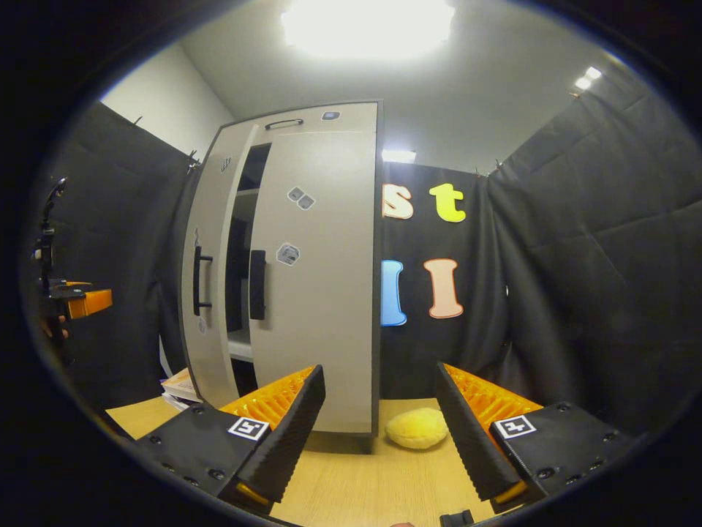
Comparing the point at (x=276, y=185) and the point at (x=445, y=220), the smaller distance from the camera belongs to the point at (x=276, y=185).
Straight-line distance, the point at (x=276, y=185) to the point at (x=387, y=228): 70 cm.
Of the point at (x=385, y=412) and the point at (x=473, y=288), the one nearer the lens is the point at (x=385, y=412).
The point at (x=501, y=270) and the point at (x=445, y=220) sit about 41 cm from each other.
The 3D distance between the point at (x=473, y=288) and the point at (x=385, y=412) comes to 76 cm.
